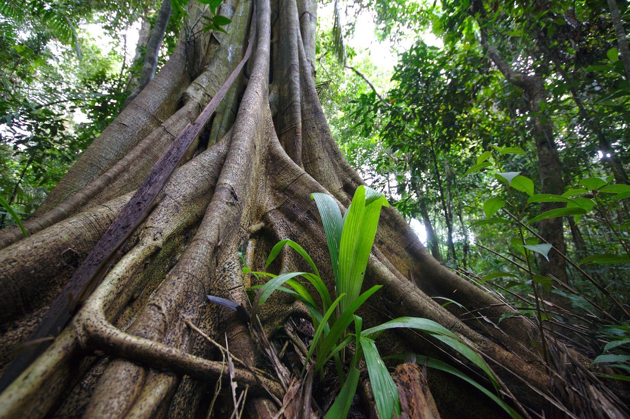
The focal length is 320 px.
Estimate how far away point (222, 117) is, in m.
1.822
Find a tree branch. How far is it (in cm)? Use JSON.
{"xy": [368, 83], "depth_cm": 425.4}
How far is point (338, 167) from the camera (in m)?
1.707
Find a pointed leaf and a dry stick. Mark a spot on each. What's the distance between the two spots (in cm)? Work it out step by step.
Pointed leaf: at (557, 214), depth ≈ 84.9 cm
Dry stick: at (224, 352), depth ≈ 73.0 cm
Difference across the image ≈ 89.9 cm
Depth difference = 84.9 - 73.0 = 11.9 cm
Straight-line distance = sqrt(difference across the image^2 + depth difference^2) = sqrt(89.9^2 + 11.9^2) = 90.7 cm
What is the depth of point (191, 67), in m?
1.982
